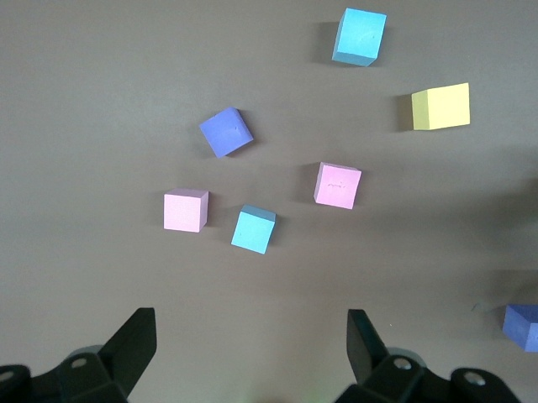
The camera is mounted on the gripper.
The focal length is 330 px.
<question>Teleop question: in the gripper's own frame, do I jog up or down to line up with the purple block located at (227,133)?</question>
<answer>up</answer>
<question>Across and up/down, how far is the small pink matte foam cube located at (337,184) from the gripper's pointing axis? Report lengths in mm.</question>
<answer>right by 115 millimeters; up by 64 millimeters</answer>
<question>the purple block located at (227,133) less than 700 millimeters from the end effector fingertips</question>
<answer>yep</answer>
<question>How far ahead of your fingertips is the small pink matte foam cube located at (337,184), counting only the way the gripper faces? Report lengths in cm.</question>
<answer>36.5 centimeters</answer>
